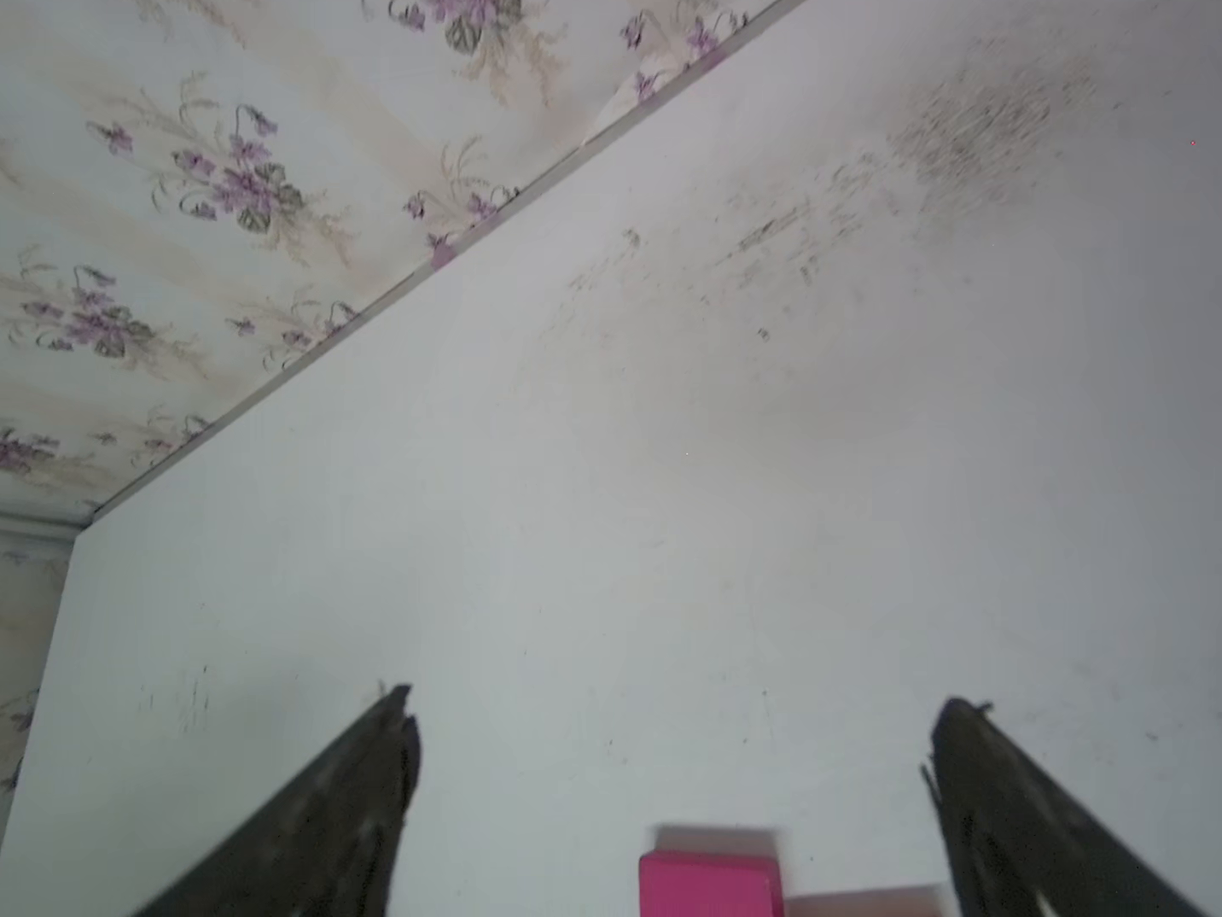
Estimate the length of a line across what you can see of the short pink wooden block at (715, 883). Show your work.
True span ~ 6.0 cm
Opposite edges: (640, 883), (780, 883)
Span in pixels = 780 - 640 = 140 px
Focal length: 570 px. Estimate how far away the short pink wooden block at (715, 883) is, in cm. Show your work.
Depth = focal length * true span / span in pixels = 570 * 6.0 / 140 = 24.4 cm
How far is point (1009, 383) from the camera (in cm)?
25.9
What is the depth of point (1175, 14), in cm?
28.0
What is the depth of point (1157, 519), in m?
0.219
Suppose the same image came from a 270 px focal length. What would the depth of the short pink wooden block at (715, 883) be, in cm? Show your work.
Depth = focal length * true span / span in pixels = 270 * 6.0 / 140 = 11.6 cm
